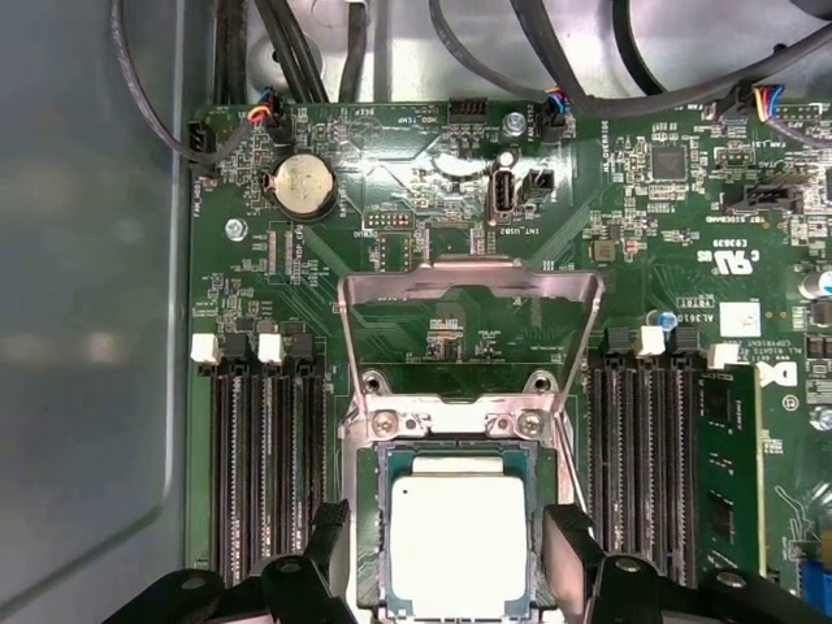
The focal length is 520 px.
Please determine how far apart the motherboard @ (622,273) and the white sticker @ (741,321) are.
1) 1.7 inches
2) 1.0 inches
3) 0.7 inches
1)

Let's figure out how wide the white sticker @ (741,321) is.
0.5 inches

